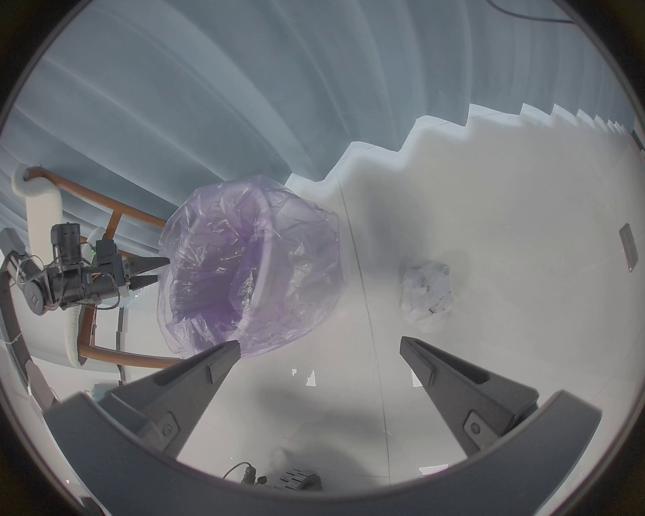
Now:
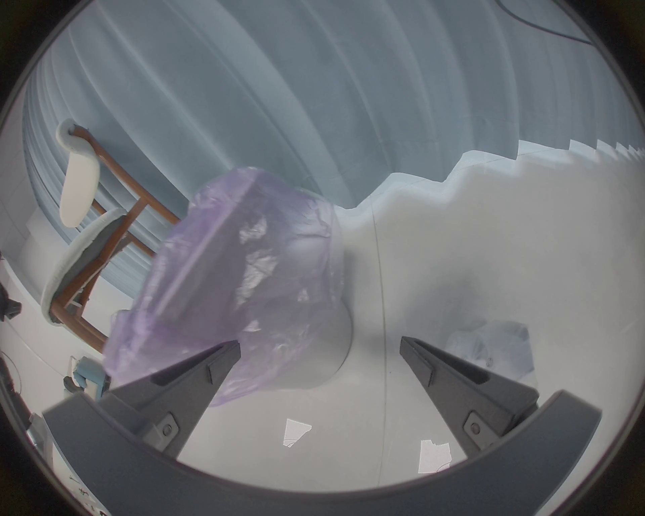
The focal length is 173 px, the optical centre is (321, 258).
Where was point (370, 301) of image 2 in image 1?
[347, 256]
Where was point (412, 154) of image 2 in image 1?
[369, 127]
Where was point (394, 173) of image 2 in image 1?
[353, 142]
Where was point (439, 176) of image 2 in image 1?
[395, 147]
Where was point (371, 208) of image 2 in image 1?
[337, 176]
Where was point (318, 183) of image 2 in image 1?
[286, 158]
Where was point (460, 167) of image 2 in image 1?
[413, 133]
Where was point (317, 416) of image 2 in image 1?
[328, 344]
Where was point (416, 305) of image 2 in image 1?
[380, 255]
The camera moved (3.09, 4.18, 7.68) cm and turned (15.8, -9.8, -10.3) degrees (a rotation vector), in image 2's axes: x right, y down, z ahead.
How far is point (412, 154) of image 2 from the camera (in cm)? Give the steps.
Match in image 1: (369, 127)
Lens distortion: too large to triangulate
Depth by eye: about 31.5 cm
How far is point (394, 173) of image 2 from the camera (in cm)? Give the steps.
Match in image 1: (353, 142)
Lens distortion: too large to triangulate
Depth by eye: about 39.3 cm
